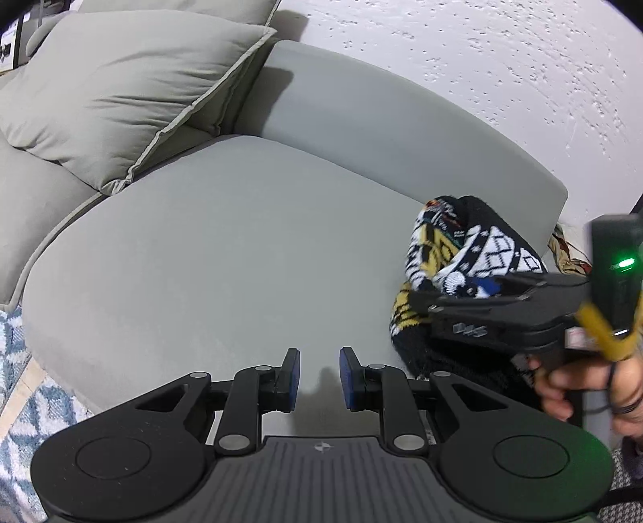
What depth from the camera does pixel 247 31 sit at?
45.6 cm

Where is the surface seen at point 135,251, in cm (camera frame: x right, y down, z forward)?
(-21.7, -3.1, 30.2)

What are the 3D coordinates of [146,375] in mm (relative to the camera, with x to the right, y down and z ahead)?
(-148, 81, 214)

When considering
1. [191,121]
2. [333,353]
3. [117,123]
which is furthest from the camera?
[191,121]

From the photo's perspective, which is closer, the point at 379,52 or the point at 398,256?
the point at 398,256

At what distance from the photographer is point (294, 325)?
1.017 feet

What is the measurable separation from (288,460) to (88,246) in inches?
14.12

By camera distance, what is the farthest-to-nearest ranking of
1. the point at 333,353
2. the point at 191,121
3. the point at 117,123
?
the point at 191,121
the point at 117,123
the point at 333,353

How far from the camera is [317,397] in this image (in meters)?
0.258

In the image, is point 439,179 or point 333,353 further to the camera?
point 439,179

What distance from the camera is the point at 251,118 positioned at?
65.9 centimetres

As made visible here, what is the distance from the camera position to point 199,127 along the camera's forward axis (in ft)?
1.981

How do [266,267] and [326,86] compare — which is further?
[326,86]

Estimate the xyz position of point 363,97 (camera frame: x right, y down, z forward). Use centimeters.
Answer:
(9.3, -41.9, 61.1)

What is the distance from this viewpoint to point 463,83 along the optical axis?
61.4 centimetres

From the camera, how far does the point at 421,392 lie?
0.292 ft

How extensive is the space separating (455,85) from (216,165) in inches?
24.96

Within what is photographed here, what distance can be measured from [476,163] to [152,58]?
74.5 centimetres

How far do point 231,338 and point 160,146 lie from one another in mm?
447

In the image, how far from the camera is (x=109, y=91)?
0.363 meters

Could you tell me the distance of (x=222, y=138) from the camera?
1.970 feet

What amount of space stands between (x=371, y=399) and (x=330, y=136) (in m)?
0.670

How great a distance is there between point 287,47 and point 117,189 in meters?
0.535
